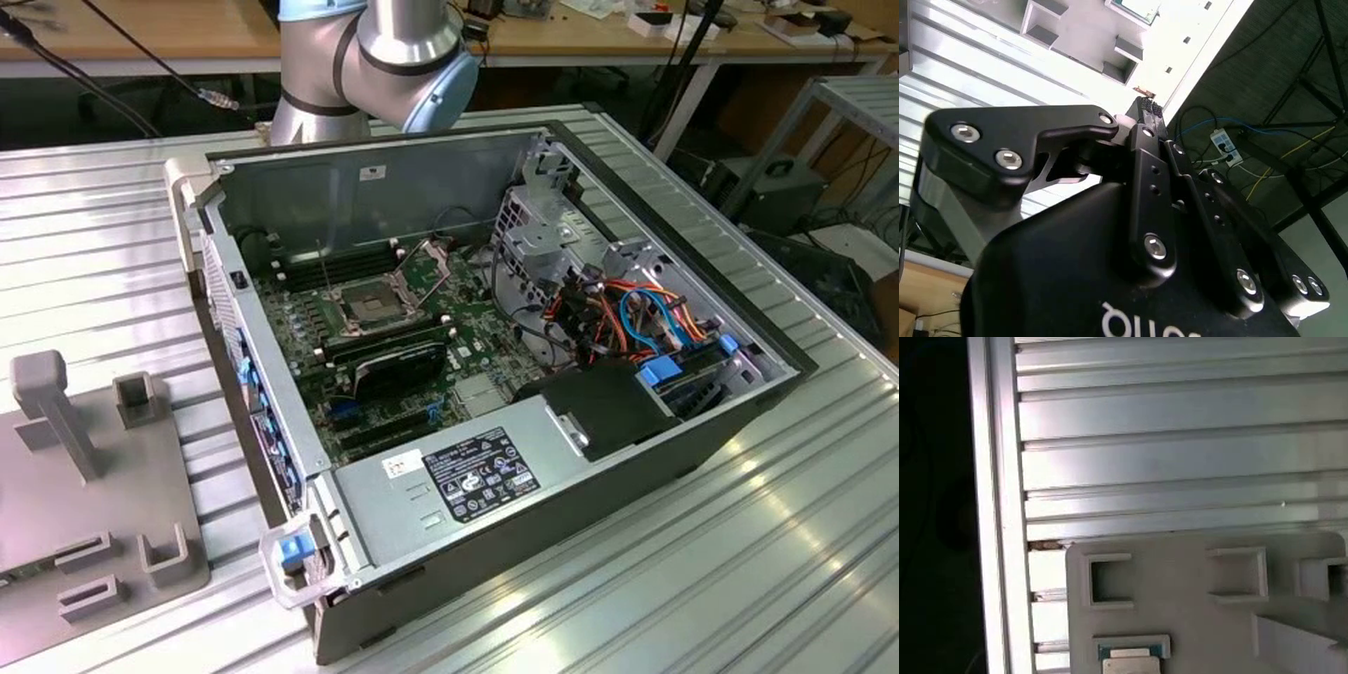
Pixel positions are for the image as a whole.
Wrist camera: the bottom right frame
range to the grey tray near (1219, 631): 362 mm
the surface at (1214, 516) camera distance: 378 mm
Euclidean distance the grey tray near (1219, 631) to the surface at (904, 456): 1044 mm
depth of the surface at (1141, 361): 389 mm
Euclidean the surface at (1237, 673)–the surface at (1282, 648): 61 mm
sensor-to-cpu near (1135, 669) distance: 341 mm
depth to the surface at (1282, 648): 313 mm
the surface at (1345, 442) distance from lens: 391 mm
